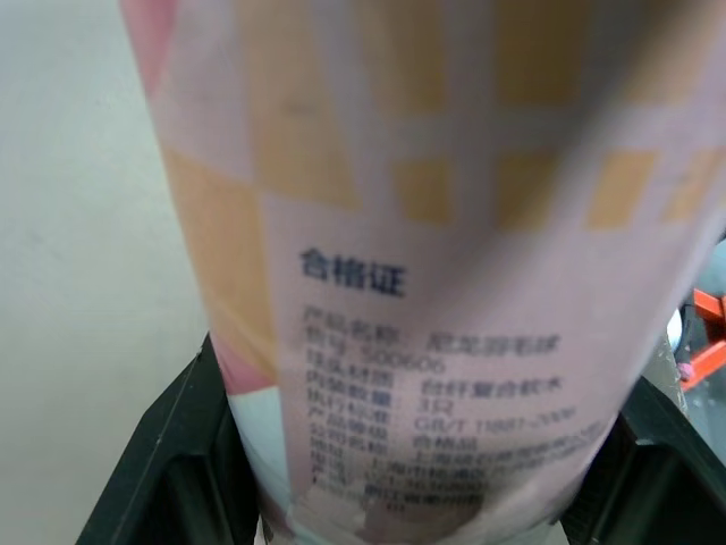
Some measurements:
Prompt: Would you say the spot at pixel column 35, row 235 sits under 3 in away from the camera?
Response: nope

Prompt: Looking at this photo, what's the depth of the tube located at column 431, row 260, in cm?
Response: 4.5 cm

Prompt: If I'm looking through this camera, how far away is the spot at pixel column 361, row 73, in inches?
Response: 1.5 in

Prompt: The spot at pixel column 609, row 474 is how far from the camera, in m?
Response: 0.061 m

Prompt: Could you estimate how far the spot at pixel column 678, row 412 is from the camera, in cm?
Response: 6.4 cm

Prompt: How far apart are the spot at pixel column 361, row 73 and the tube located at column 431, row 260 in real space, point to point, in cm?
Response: 1.9 cm

